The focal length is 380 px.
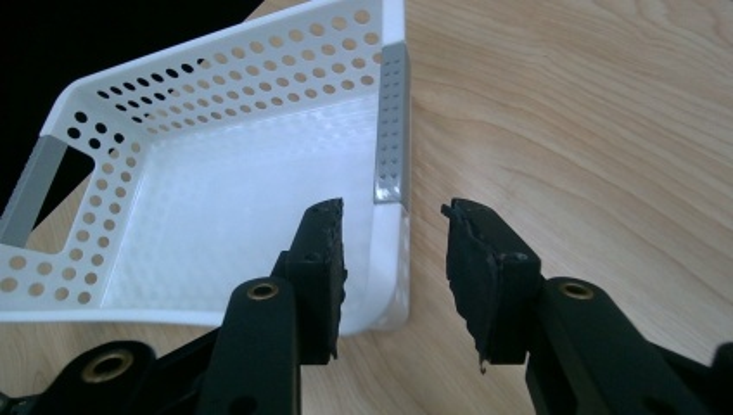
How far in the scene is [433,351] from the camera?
0.602ft

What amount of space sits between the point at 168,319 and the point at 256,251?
0.270ft

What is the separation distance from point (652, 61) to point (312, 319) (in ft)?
0.755

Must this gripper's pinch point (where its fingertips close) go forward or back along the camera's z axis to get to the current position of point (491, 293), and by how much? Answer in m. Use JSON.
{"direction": "back", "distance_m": 0.037}

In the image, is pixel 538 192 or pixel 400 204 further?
pixel 538 192

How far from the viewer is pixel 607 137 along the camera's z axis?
19.3 cm

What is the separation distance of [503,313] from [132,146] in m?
0.348

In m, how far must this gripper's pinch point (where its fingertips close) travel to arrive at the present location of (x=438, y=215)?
0.104

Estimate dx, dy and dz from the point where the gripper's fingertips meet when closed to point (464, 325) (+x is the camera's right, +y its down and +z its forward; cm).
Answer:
(3.9, 5.1, 7.1)

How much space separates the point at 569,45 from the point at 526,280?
0.208 metres

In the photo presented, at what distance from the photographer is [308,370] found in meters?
0.203

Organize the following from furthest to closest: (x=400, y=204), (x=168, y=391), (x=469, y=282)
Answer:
(x=400, y=204)
(x=469, y=282)
(x=168, y=391)

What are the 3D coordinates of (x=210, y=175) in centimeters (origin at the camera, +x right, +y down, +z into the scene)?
(-12.3, -2.5, 29.6)

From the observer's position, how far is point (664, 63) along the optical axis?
7.79 inches

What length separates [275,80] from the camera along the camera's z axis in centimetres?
26.2

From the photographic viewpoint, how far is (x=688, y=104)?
18.5 cm

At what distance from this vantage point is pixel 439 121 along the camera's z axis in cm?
23.6

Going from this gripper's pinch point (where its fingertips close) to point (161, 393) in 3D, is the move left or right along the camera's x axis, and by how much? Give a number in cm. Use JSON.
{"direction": "left", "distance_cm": 4.2}

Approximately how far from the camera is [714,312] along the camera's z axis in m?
0.150

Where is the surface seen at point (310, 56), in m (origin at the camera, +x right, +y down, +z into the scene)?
(-0.036, -0.097, 0.242)

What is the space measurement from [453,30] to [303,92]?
4.51 inches

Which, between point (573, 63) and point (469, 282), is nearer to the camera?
point (469, 282)

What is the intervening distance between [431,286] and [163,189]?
0.239m

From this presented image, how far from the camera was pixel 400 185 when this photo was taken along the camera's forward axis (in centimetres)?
15.2

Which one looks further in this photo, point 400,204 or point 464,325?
point 464,325

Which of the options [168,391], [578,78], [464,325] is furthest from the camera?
[578,78]

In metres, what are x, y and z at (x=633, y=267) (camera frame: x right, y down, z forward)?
(0.119, 0.027, 0.166)
